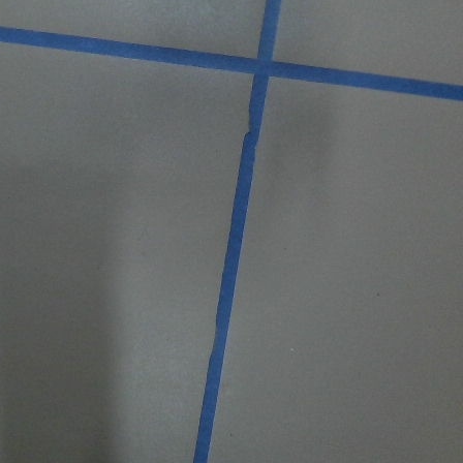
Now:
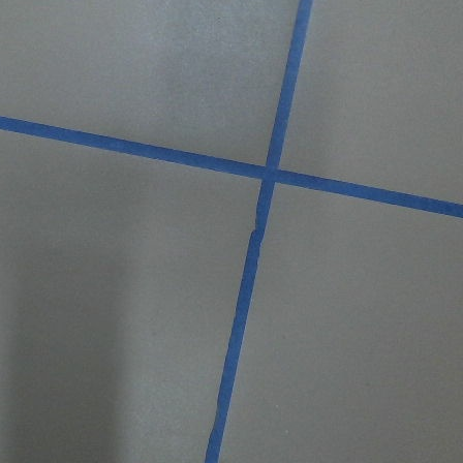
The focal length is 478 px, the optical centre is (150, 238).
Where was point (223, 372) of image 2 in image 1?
[221, 291]
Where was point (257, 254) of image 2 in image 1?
[253, 160]
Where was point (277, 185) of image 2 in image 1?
[271, 79]
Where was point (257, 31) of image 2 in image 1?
out of view
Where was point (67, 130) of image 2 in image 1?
[31, 32]
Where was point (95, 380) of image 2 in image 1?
[84, 308]
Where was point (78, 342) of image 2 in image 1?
[62, 269]
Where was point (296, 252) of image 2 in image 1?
[295, 155]
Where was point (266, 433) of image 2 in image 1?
[269, 352]
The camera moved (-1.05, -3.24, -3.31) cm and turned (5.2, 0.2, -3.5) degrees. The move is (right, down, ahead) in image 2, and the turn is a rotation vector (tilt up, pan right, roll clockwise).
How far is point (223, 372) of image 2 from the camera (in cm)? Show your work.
Match in image 1: (221, 291)
Lens distortion: small
Corrected for the turn = (221, 291) rotated by (-5.2, -0.2, 3.5) degrees = (216, 340)
Shift in y = 340 - 372 = -32 px
Pixels from centre = 340 - 238 = 102 px
Depth = (focal length * move down - pixels from centre * move ahead) / shift = (478 * (-3.24) - 102 * (-3.31)) / (-32) = (-1548.72 - (-337.62)) / (-32) = -1211.1 / (-32) = 37.8 cm
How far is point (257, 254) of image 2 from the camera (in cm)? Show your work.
Match in image 1: (253, 160)
Lens distortion: small
Corrected for the turn = (253, 160) rotated by (-5.2, -0.2, 3.5) degrees = (253, 210)
Shift in y = 210 - 254 = -44 px
Pixels from centre = 210 - 238 = -28 px
Depth = (focal length * move down - pixels from centre * move ahead) / shift = (478 * (-3.24) - (-28) * (-3.31)) / (-44) = (-1548.72 - 92.68) / (-44) = -1641.4 / (-44) = 37.3 cm
